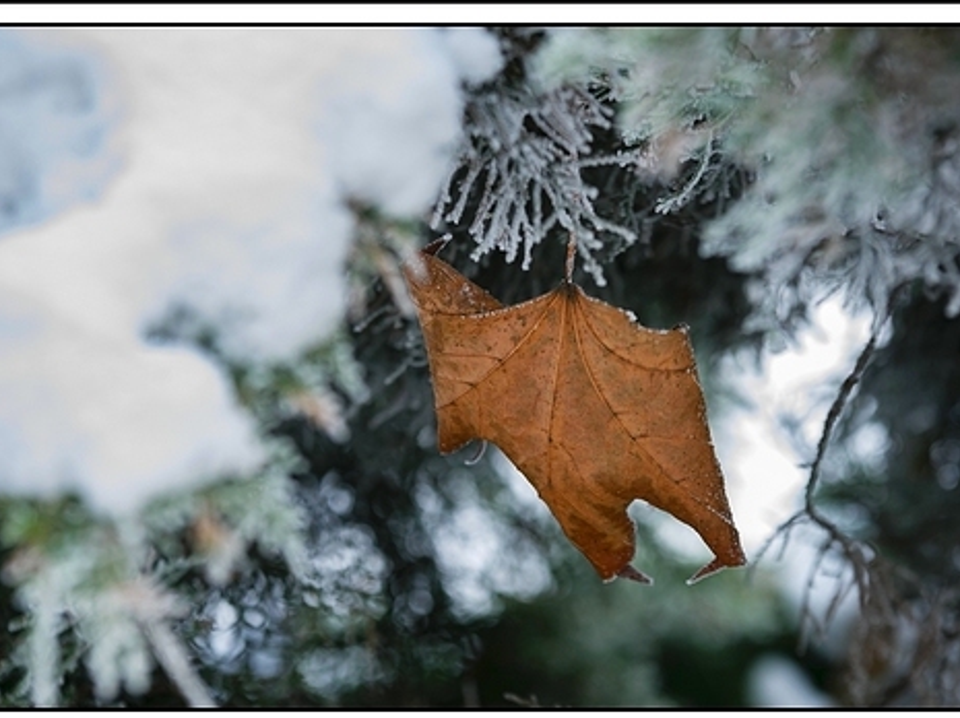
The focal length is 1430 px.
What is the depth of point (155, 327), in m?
0.433
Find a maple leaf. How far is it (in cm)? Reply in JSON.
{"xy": [574, 407], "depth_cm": 37.9}
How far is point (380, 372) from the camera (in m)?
0.493
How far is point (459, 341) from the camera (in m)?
0.380
